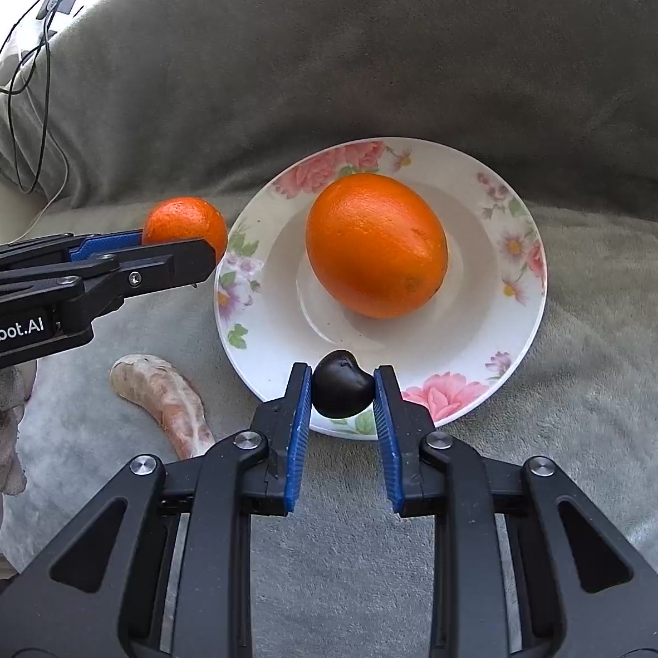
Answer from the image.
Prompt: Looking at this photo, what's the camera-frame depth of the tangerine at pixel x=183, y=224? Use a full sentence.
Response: The tangerine at pixel x=183, y=224 has a depth from the camera of 13.5 centimeters.

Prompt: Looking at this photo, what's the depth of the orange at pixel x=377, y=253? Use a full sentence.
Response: The orange at pixel x=377, y=253 has a depth from the camera of 14.3 centimeters.

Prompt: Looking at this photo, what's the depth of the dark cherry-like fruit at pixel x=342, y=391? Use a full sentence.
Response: The dark cherry-like fruit at pixel x=342, y=391 has a depth from the camera of 11.3 centimeters.

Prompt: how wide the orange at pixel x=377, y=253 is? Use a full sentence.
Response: The real-world width of the orange at pixel x=377, y=253 is close to 7.3 centimeters.

